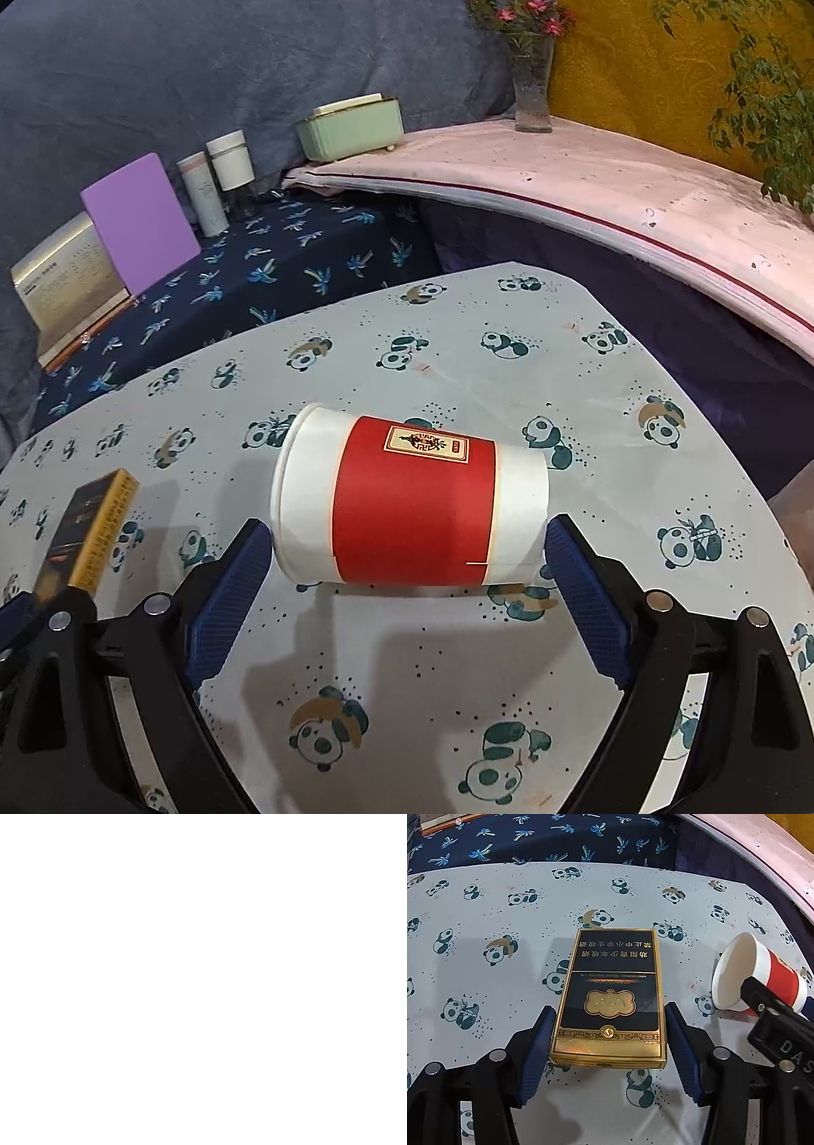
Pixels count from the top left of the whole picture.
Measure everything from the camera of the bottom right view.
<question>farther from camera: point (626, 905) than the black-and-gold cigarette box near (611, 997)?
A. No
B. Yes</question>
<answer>B</answer>
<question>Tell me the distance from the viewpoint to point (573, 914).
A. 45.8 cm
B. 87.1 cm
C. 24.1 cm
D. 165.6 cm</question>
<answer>C</answer>
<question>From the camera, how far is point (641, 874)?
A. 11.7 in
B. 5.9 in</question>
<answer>A</answer>
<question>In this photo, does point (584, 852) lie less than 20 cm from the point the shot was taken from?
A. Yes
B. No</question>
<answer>B</answer>
